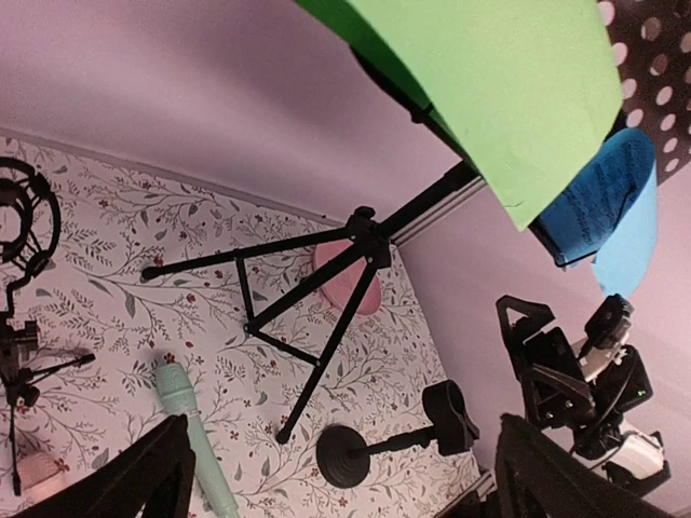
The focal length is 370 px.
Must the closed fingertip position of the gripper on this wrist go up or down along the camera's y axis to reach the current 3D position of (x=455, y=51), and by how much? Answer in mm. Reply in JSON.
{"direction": "up", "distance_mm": 128}

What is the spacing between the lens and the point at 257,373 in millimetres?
530

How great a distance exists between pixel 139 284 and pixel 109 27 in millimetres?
360

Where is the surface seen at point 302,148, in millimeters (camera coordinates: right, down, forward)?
(-76, -205, 687)

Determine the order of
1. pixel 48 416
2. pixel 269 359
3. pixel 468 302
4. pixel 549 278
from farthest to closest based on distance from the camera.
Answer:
pixel 468 302, pixel 549 278, pixel 269 359, pixel 48 416

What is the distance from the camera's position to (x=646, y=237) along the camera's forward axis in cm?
30.3

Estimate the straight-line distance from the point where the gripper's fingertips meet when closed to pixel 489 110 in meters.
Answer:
0.139

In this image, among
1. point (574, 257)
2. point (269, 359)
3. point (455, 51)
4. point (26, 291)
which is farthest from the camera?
point (269, 359)

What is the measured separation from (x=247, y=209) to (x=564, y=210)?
563mm

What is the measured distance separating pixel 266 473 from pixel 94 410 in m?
0.246

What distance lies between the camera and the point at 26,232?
188mm

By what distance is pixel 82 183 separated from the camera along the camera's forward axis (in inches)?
18.15

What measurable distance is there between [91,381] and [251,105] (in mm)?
472

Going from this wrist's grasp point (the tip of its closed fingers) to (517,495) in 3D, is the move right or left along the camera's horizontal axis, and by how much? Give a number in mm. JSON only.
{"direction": "right", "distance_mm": 47}

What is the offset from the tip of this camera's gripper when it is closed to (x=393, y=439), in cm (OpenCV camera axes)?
(7.3, 21.4, 38.8)

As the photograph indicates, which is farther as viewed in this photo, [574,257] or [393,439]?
[393,439]

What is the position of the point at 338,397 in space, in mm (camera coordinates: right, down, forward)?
(-7, 253, 619)

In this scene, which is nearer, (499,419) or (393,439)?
(393,439)

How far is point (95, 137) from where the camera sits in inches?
19.30

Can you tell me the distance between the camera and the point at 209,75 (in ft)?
1.591

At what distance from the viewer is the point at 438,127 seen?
207mm

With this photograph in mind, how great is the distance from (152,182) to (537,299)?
887 mm

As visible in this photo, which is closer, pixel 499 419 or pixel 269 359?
pixel 269 359

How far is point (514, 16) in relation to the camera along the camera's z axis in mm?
117

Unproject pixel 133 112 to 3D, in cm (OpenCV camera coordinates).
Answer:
(-32.8, -22.3, 48.6)

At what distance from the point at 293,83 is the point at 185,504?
1.918 feet

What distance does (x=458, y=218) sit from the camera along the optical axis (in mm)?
1020
